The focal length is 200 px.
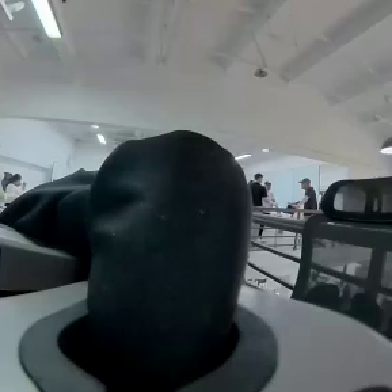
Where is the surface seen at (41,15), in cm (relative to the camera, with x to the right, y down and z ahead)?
(-153.4, -185.5, 125.3)

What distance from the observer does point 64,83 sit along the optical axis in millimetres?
2708

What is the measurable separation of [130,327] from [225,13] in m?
3.323

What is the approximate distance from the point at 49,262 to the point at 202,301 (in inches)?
3.02

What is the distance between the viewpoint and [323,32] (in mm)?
2456

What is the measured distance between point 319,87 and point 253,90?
5.321 feet

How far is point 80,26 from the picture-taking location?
2.058 meters

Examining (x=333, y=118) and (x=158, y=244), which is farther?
(x=333, y=118)

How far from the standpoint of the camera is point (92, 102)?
2906 mm

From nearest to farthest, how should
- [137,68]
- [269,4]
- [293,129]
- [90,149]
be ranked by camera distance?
1. [269,4]
2. [137,68]
3. [293,129]
4. [90,149]

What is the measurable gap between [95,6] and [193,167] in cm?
320.1

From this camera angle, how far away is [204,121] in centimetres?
347.0

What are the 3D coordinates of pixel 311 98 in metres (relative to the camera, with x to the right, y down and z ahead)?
(2.637, -2.079, 4.079)

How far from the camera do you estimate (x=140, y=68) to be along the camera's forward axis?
3.048m

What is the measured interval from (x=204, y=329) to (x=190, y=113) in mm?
3631

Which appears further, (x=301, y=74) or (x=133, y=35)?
(x=301, y=74)

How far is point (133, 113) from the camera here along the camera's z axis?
3.124m

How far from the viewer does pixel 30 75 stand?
2481 mm

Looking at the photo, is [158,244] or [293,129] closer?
[158,244]

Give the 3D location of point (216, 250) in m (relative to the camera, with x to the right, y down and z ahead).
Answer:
(0.007, 0.019, 0.073)

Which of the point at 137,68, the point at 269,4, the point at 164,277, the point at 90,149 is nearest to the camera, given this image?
the point at 164,277

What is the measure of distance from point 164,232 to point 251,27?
11.302ft

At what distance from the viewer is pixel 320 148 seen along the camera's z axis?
431.4 cm
